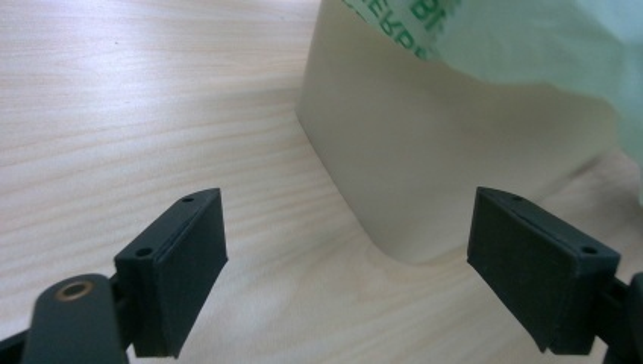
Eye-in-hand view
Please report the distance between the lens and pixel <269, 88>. 23.4 centimeters
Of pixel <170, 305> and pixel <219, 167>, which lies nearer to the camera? pixel <170, 305>
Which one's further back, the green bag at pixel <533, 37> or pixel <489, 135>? pixel <489, 135>
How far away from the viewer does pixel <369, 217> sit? 18.2 centimeters
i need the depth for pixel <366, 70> 15.4 centimeters
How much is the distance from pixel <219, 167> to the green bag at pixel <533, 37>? 15.2 centimeters
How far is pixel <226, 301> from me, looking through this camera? 14.4 centimeters
